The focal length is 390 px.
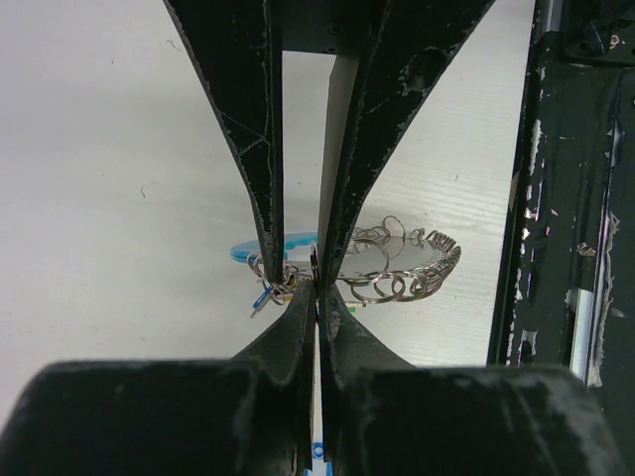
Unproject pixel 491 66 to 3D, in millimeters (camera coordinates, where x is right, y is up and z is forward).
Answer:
(141, 143, 322)

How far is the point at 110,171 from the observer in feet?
1.111

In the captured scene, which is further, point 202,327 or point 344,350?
point 202,327

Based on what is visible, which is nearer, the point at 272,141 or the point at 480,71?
the point at 272,141

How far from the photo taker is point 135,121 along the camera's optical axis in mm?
341

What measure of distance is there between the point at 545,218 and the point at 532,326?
3.40 inches

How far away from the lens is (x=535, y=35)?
32.3 cm

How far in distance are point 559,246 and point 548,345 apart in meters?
0.078

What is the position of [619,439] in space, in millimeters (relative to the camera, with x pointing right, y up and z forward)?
(221, -151, 286)

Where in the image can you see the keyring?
(402,270)

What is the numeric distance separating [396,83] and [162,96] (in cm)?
32.0

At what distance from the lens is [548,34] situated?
319 millimetres

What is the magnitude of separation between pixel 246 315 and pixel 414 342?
138mm

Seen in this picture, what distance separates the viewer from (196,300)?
32.4cm

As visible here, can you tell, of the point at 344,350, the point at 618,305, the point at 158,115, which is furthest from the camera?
the point at 158,115

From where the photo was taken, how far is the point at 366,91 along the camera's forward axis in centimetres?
8.0

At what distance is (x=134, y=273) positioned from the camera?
0.330 m

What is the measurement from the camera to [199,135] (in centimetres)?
33.5
